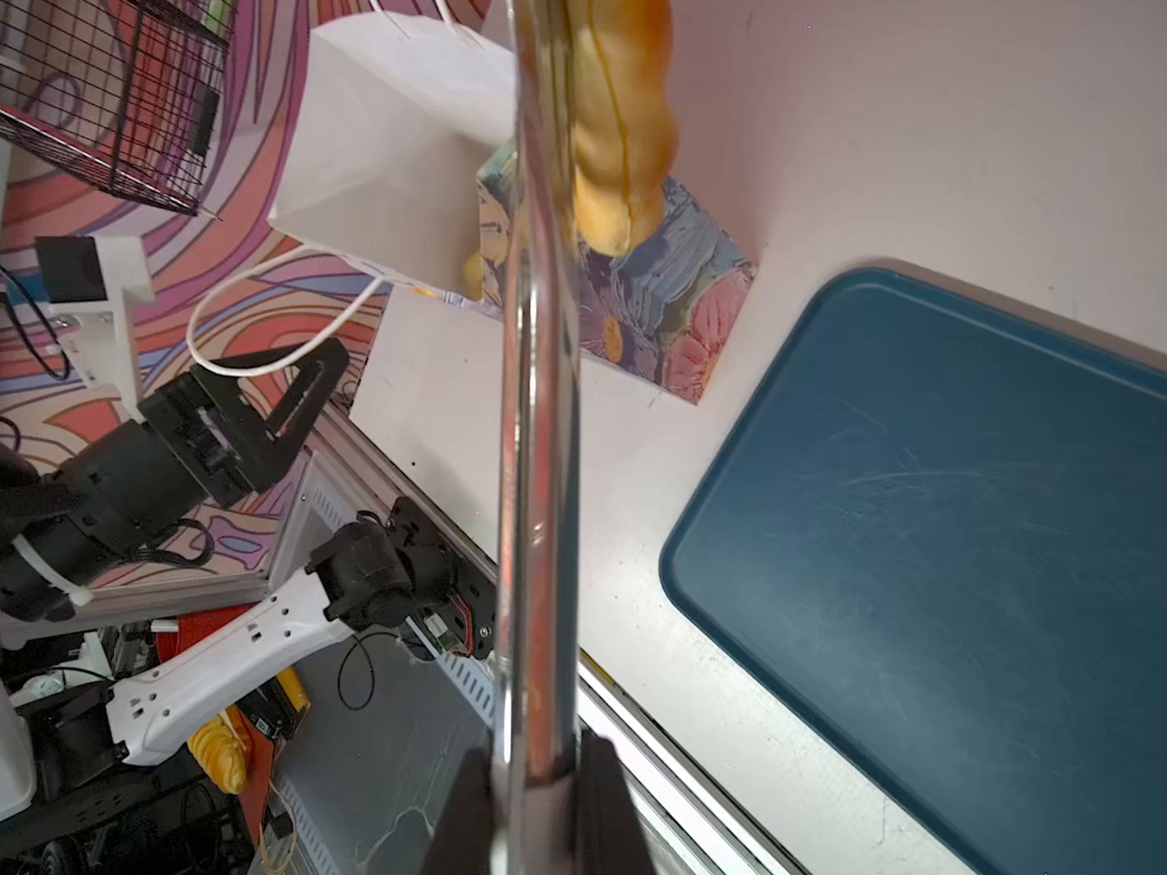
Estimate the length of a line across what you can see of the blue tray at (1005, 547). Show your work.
Physical size ≈ 28.5 cm
Edge pixels: (962, 856), (1148, 368)
Size in the image = √((1148 - 962)² + (856 - 368)²) = 522 px
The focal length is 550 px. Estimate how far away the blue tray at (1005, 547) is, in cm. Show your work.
Distance from the camera = focal length · physical size / size in the image = 550 · 28.5 / 522 = 30.0 cm
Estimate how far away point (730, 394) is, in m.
0.436
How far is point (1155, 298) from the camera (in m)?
0.304
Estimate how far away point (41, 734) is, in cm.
42.8
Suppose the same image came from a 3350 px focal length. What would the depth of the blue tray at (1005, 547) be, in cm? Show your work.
Distance from the camera = focal length · physical size / size in the image = 3350 · 28.5 / 522 = 182.9 cm
